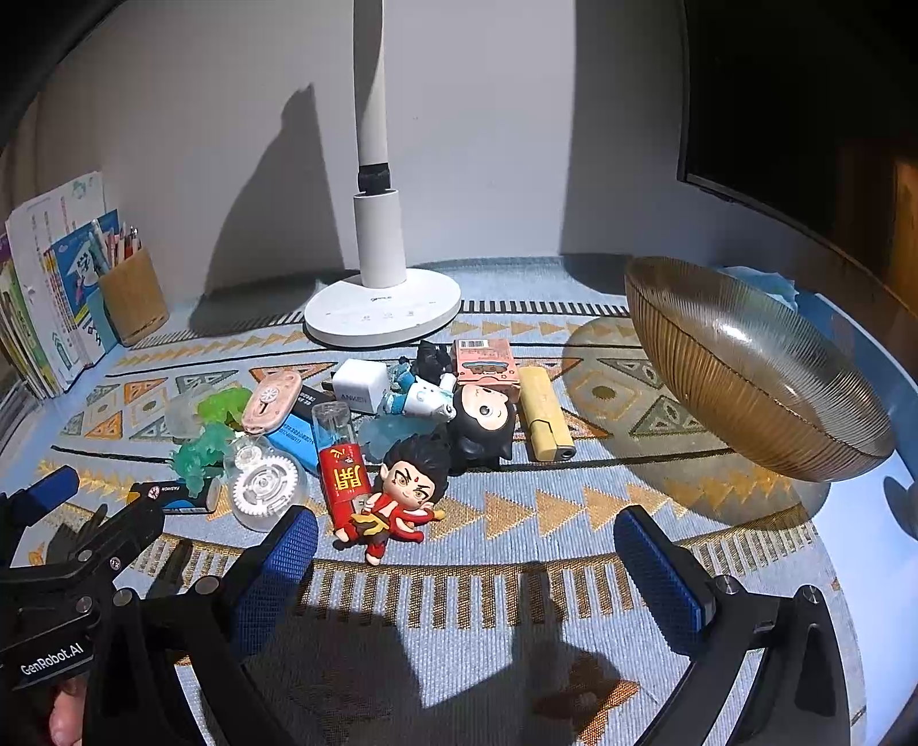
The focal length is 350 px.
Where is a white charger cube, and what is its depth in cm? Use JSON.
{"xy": [361, 381], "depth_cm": 21.2}
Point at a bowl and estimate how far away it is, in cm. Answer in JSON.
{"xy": [753, 371], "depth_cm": 26.7}
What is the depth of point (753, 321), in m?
0.280
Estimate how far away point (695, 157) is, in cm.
21.9
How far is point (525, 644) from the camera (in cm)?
12.0
